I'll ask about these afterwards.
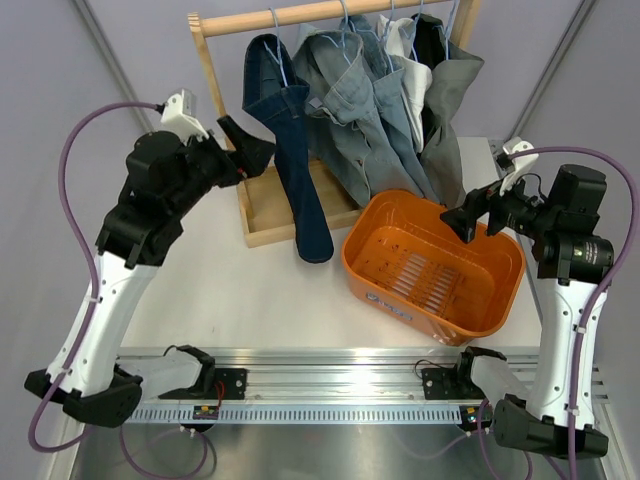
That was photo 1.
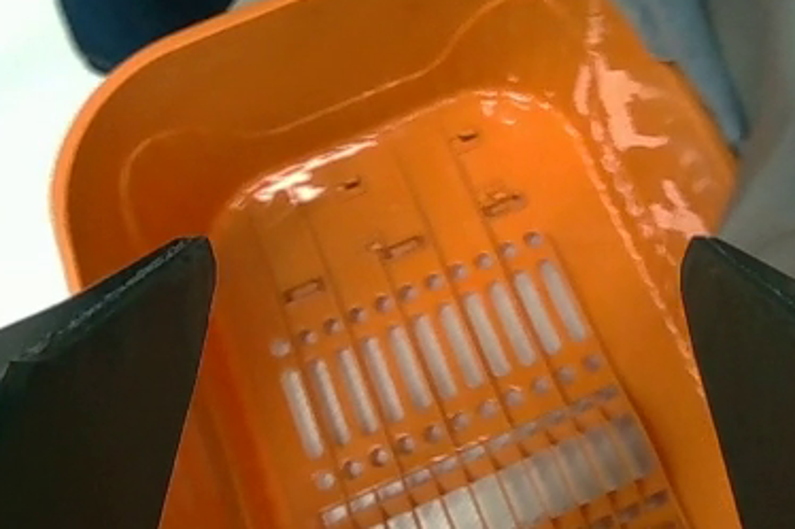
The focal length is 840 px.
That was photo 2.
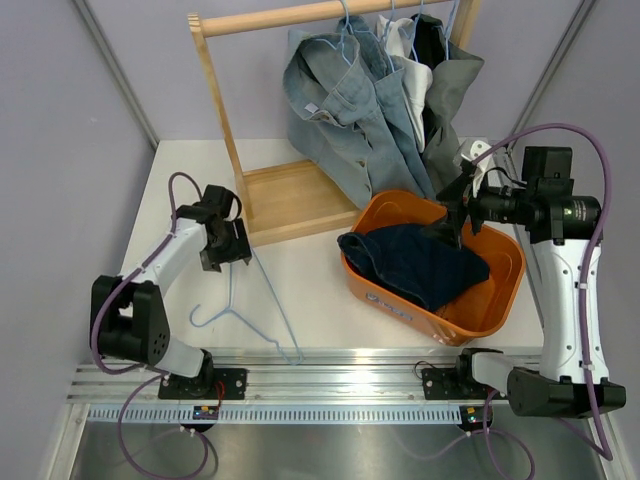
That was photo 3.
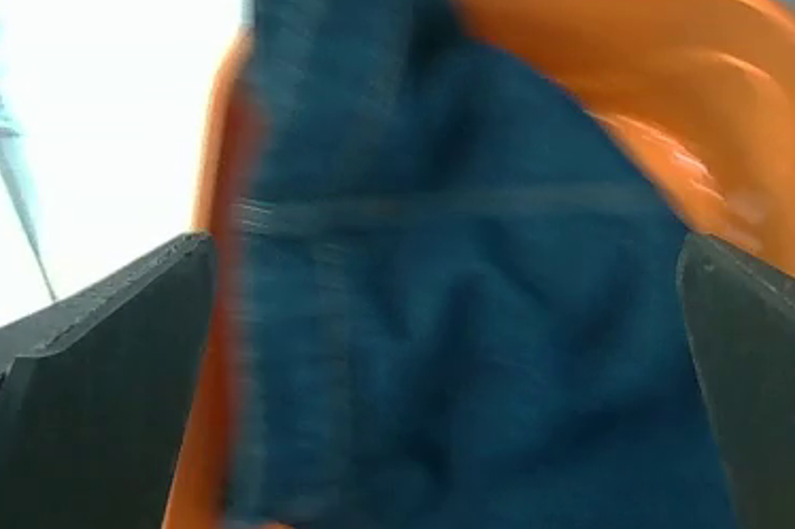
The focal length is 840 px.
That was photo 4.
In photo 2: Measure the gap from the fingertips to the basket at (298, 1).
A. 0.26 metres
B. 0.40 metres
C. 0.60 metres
A. 0.26 metres
